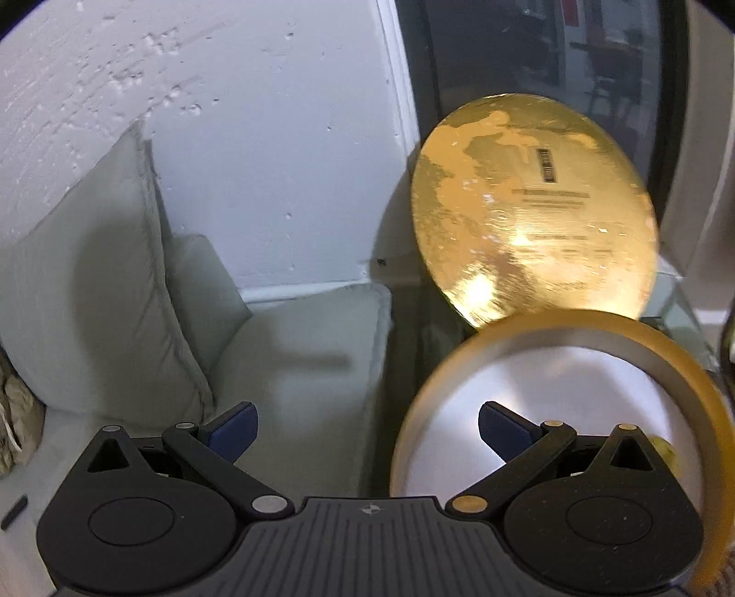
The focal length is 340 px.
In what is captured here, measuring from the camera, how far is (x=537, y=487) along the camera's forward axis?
0.201 feet

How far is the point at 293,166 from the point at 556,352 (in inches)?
15.76

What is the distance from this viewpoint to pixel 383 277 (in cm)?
53.5

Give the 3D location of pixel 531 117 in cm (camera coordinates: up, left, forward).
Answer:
(26.3, -20.6, 35.0)

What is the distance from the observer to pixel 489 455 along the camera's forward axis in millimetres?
304

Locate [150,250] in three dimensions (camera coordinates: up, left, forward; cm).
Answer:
(9.1, 28.8, 36.9)

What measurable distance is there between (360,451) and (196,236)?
0.413 m

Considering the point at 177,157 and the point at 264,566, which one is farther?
the point at 177,157

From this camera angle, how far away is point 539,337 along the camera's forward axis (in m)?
0.351

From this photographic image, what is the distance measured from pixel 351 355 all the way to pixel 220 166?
0.321m

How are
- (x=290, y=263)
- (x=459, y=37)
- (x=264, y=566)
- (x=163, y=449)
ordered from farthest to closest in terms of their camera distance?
(x=290, y=263) → (x=459, y=37) → (x=163, y=449) → (x=264, y=566)

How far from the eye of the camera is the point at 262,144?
385mm

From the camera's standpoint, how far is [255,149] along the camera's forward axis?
391 millimetres

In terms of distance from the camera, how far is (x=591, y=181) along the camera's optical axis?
348 millimetres

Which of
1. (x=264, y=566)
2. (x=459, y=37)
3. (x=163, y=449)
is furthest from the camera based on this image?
(x=459, y=37)

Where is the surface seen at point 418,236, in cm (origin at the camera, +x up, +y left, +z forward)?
(9.3, -5.0, 36.4)

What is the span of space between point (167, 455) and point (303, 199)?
1.383 ft

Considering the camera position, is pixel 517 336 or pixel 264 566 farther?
pixel 517 336

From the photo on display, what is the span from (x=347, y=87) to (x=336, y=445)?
1.314ft

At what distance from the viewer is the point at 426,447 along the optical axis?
12.84 inches

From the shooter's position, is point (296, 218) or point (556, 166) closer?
point (556, 166)

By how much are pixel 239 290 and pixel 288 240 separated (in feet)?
0.542

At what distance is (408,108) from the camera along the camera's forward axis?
36.2cm
